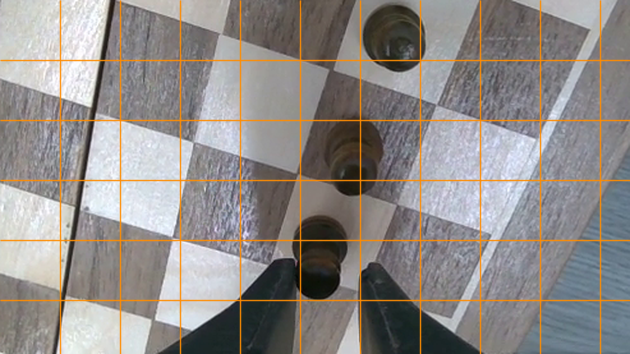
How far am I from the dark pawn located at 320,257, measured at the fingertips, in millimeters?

around 8 mm

